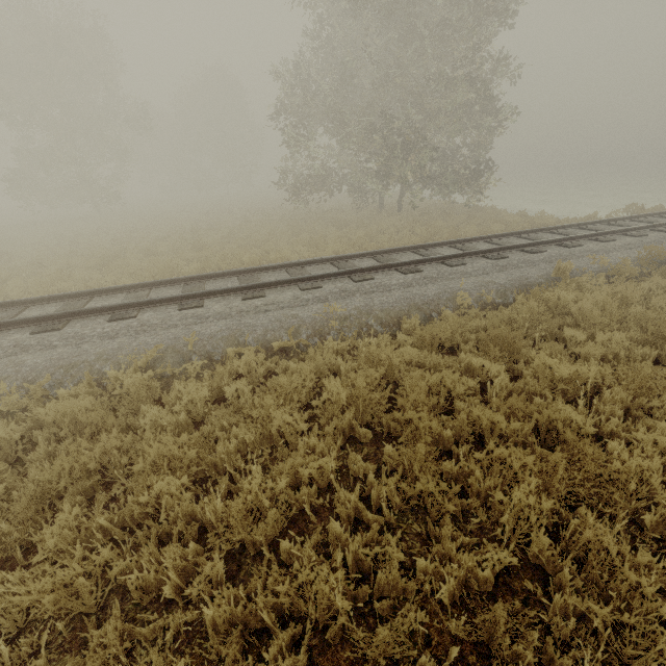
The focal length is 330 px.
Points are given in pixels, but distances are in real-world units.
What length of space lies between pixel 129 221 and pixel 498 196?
32300 mm

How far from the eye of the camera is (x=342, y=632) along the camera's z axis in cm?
265

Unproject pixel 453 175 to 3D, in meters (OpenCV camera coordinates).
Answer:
(6.36, -8.34, 17.62)

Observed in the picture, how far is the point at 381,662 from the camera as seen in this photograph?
2330mm

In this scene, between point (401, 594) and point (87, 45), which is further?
point (87, 45)

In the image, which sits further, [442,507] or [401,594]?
[442,507]

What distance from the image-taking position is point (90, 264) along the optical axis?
1306 centimetres

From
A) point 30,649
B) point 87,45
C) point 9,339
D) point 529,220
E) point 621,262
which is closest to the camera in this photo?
point 30,649

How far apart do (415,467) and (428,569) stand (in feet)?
2.82

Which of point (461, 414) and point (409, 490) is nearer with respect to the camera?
point (409, 490)

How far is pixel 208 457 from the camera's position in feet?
13.0

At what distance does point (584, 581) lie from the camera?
9.05ft

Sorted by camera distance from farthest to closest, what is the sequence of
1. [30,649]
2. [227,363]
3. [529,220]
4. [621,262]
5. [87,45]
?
[87,45] → [529,220] → [621,262] → [227,363] → [30,649]

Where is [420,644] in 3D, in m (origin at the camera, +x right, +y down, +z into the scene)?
(0.68, 2.42, 2.58)

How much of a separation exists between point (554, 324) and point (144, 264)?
565 inches

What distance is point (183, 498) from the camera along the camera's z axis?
137 inches

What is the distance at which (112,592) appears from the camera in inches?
120

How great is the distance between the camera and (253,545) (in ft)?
10.6

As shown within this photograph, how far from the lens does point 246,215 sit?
24.0 m

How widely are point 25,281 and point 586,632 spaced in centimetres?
1715

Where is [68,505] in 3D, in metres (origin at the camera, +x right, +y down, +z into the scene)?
(-2.69, 1.75, 3.38)

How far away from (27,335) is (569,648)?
30.1 ft

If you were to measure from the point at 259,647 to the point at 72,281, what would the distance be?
1254 centimetres
